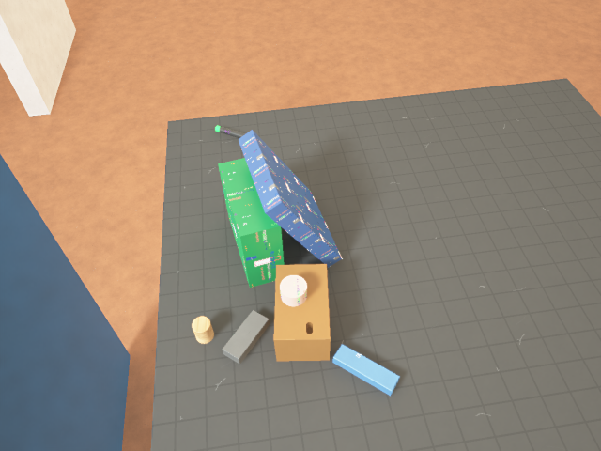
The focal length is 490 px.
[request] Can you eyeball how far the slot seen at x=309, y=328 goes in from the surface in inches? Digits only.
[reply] 0.5
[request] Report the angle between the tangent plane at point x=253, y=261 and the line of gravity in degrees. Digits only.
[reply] 0
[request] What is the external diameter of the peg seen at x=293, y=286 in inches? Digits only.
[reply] 1.3
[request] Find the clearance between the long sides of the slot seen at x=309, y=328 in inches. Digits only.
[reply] 0.3
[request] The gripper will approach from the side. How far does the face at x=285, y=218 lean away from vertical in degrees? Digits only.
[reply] 0
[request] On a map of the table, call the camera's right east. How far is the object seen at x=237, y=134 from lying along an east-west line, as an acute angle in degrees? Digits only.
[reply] 26
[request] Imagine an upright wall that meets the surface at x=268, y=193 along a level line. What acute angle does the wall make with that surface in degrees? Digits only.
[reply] 61
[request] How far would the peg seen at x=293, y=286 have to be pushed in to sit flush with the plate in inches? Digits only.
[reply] 0.8
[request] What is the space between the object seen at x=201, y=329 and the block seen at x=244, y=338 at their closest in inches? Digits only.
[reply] 1.0
